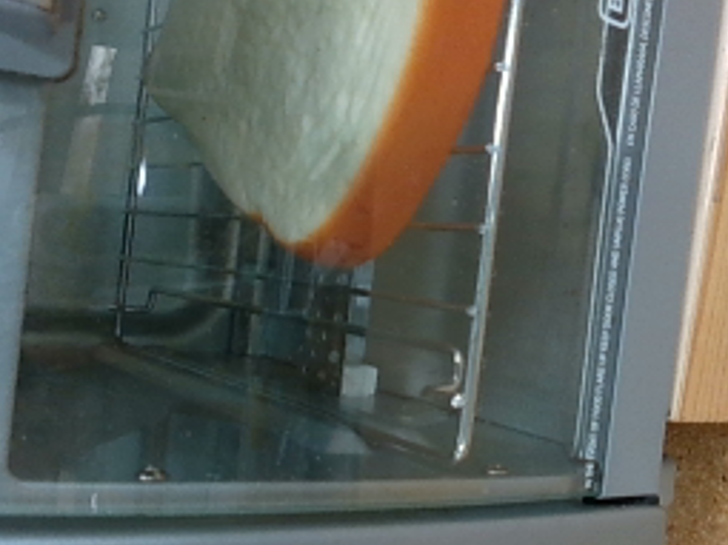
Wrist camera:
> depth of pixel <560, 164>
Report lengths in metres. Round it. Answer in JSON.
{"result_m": 0.22}
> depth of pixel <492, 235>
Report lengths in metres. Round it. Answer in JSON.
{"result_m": 0.20}
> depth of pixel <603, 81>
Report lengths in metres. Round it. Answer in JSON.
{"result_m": 0.22}
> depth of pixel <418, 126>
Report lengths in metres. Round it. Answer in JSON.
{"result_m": 0.19}
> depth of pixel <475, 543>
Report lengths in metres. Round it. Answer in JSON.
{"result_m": 0.19}
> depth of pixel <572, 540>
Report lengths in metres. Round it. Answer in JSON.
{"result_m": 0.20}
